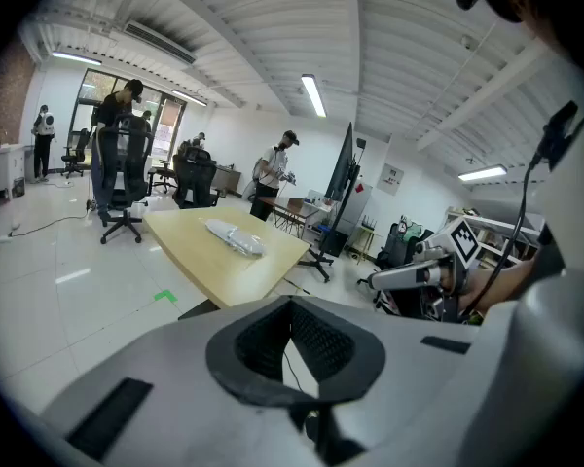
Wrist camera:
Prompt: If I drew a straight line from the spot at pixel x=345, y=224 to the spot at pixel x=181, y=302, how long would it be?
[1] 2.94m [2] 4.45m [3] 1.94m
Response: 1

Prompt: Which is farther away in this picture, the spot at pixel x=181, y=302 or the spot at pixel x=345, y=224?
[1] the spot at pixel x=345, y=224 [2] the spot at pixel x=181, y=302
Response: 1

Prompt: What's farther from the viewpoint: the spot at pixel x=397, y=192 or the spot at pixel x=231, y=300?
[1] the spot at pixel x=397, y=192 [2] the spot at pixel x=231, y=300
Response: 1

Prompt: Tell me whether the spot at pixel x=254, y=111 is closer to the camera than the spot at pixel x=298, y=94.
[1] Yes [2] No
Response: 2

